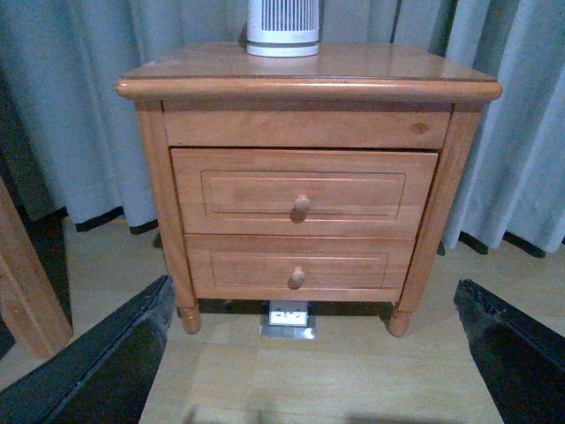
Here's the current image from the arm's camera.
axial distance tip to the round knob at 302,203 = 14.5 inches
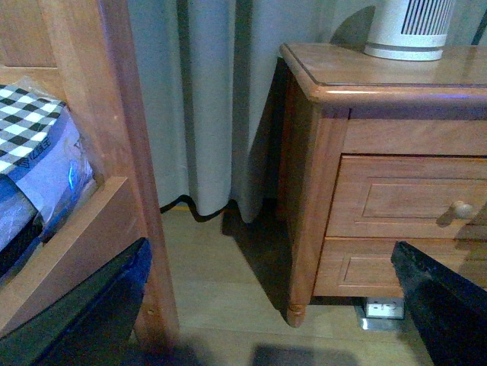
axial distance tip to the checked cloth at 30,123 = 7.1 inches
